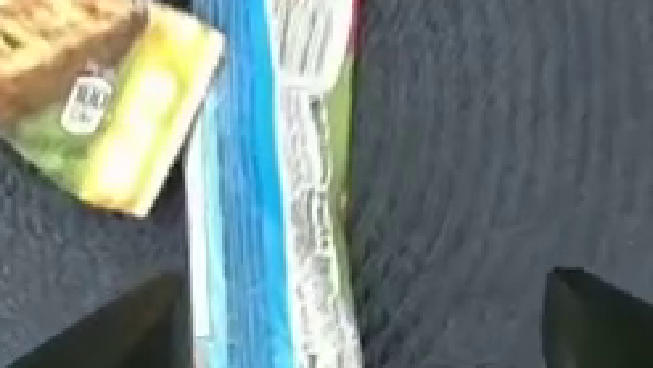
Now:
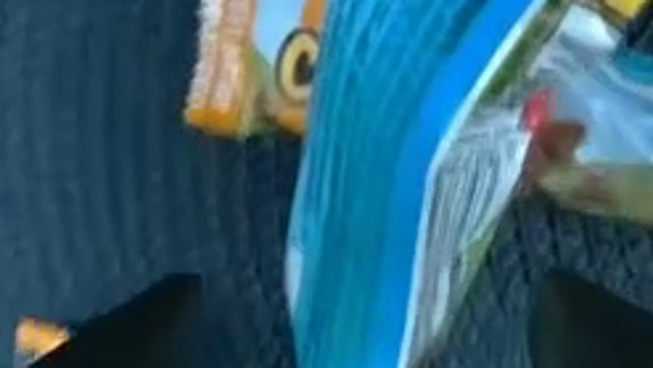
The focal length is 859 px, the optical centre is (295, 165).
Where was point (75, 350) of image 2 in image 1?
on the gripper
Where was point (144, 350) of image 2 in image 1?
on the gripper
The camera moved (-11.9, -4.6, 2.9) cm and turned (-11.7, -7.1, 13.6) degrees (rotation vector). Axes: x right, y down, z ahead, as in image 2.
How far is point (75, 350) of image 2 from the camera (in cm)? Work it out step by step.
In image 1: it moves with the camera, so can't triangulate
Depth ≈ 8.1 cm
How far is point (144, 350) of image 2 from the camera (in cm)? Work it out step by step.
In image 1: it moves with the camera, so can't triangulate
Depth ≈ 8.1 cm
